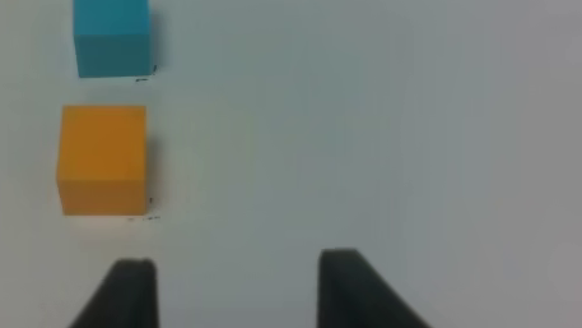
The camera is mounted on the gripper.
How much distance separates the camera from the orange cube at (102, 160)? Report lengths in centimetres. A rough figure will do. 36 cm
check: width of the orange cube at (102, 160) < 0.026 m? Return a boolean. False
